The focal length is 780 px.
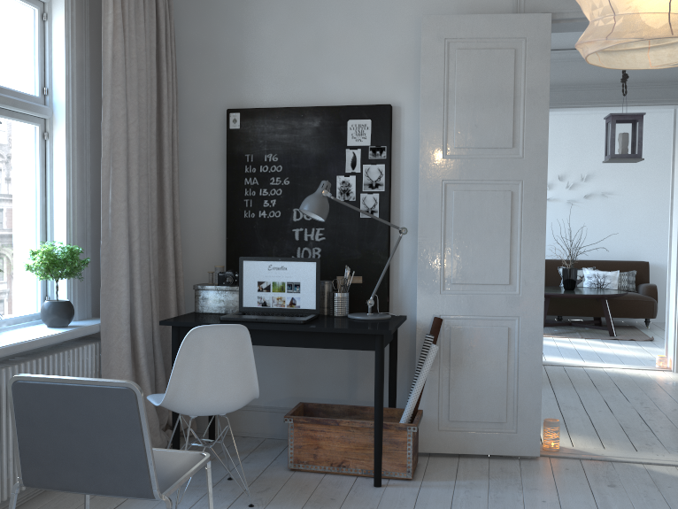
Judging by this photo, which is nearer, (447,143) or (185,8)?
(447,143)

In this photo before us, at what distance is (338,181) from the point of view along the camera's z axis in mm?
4399

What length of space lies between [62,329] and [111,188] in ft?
2.45

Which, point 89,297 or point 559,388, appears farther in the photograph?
point 559,388

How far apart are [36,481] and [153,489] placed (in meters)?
0.38

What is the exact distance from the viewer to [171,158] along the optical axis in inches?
175

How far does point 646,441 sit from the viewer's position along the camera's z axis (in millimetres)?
4664

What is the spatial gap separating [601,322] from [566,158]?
7.74 feet

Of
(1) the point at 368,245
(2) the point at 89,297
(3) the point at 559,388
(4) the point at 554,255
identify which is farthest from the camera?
(4) the point at 554,255

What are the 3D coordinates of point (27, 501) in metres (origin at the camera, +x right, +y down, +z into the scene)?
(-1.38, 1.10, 3.41)

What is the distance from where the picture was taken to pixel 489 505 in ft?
11.5

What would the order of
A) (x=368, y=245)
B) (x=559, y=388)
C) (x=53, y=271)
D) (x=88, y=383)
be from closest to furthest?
(x=88, y=383)
(x=53, y=271)
(x=368, y=245)
(x=559, y=388)

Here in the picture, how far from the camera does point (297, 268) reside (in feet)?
13.5

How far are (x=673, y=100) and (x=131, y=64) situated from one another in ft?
16.2

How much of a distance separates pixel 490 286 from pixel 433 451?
94cm

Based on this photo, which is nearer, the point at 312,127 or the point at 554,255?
the point at 312,127

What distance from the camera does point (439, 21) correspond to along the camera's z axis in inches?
164

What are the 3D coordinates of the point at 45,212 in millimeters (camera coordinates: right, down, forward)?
(-1445, -205, 3808)

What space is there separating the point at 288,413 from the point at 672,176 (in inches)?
190

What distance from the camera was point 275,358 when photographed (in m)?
4.56

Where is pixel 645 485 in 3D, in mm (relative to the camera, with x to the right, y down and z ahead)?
(1479, 1117, 3842)

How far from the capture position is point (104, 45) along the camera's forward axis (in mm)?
3736

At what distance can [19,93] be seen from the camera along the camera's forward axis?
11.8 feet
